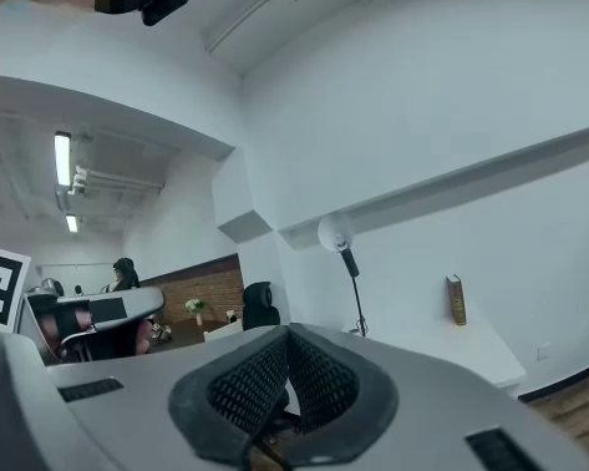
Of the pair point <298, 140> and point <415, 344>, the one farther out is point <298, 140>.
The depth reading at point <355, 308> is 1.129 m.
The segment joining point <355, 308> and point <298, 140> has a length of 1.171 m.
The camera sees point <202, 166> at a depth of 2.015 m.
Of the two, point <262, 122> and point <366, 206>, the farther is point <262, 122>.
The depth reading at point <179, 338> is 1.505 m.
